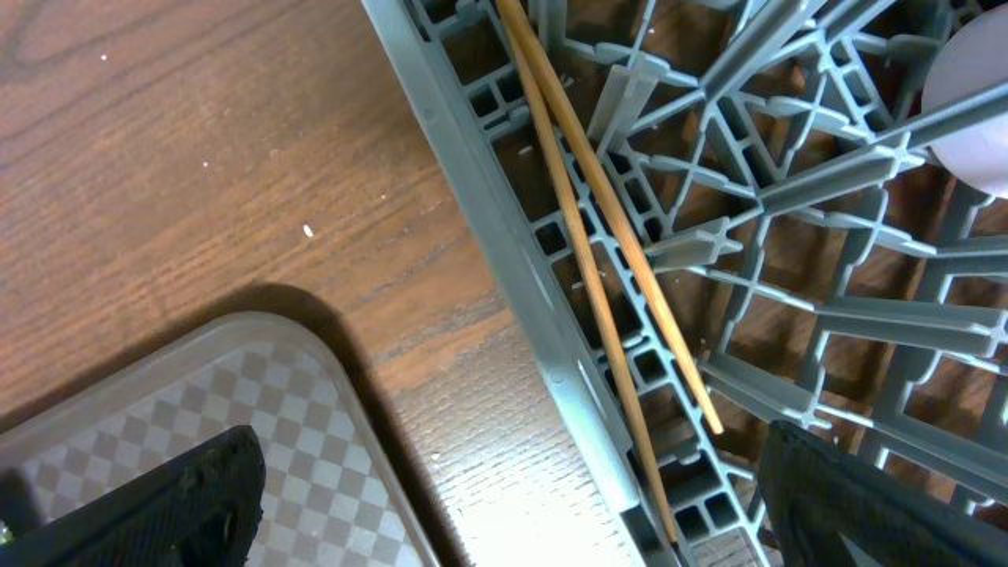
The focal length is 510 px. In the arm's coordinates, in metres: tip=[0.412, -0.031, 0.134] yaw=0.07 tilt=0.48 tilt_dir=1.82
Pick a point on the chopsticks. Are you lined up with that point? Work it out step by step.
Chopsticks: pixel (632, 249)
Going straight down, the gripper lands at: (529, 368)
Gap right in the picture ~ 0.042 m
Gap up in the picture ~ 0.052 m
Picture right, in the arm's axes = (cos(yaw), sin(yaw)) = (cos(0.07), sin(0.07)) = (0.998, 0.070)
Picture up, in the arm's axes = (-sin(yaw), cos(yaw)) = (-0.070, 0.998)
Move = gap right * picture right + gap up * picture up = 0.042 * (0.998, 0.070) + 0.052 * (-0.070, 0.998) = (0.038, 0.055) m
Goal = tip + move = (0.412, -0.031) + (0.038, 0.055) = (0.450, 0.024) m
Length of the move = sqrt(0.038**2 + 0.055**2) = 0.067 m
Lined up (within 0.02 m)? 0.067 >= 0.02, so no
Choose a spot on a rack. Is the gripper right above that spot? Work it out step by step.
Rack: pixel (471, 174)
Going straight down, the gripper lands at: (529, 368)
Gap right in the picture ~ -0.012 m
Gap up in the picture ~ 0.066 m
Picture right, in the arm's axes = (cos(yaw), sin(yaw)) = (cos(0.07), sin(0.07)) = (0.998, 0.070)
Picture up, in the arm's axes = (-sin(yaw), cos(yaw)) = (-0.070, 0.998)
Move = gap right * picture right + gap up * picture up = -0.012 * (0.998, 0.070) + 0.066 * (-0.070, 0.998) = (-0.017, 0.065) m
Goal = tip + move = (0.412, -0.031) + (-0.017, 0.065) = (0.395, 0.034) m
Length of the move = sqrt((-0.017)**2 + 0.065**2) = 0.067 m
Lined up (within 0.02 m)? 0.067 >= 0.02, so no
